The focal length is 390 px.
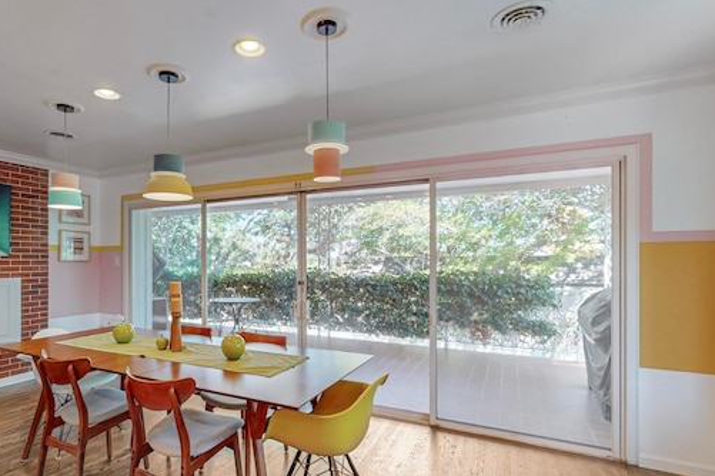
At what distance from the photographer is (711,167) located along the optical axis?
2.55 meters

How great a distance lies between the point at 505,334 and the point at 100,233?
16.1 ft

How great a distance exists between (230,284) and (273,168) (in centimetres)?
135

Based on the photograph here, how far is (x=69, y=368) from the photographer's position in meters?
1.93

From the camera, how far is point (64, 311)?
4535 mm

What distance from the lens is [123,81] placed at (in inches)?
97.7

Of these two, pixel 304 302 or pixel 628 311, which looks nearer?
pixel 628 311

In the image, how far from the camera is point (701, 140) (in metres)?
2.58

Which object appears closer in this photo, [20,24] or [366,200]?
[20,24]

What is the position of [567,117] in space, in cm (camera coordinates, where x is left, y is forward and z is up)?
(-146, 289, 83)

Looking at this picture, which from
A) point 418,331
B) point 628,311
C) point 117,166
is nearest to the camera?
point 628,311

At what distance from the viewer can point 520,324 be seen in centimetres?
304

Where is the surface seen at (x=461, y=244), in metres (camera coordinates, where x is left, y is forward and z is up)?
(-0.83, 3.21, -0.06)

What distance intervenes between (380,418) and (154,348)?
1.92 meters

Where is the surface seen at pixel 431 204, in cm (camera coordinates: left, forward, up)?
(-60, 328, 27)

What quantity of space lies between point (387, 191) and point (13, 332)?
167 inches

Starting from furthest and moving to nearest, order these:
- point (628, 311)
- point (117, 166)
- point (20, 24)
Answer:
point (117, 166)
point (628, 311)
point (20, 24)

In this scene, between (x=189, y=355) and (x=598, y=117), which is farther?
(x=598, y=117)

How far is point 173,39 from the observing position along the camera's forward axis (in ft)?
6.64

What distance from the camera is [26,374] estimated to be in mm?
4132

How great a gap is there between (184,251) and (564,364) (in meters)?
3.97

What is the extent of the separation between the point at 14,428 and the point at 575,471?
4147 mm

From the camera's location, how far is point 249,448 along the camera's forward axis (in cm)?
216
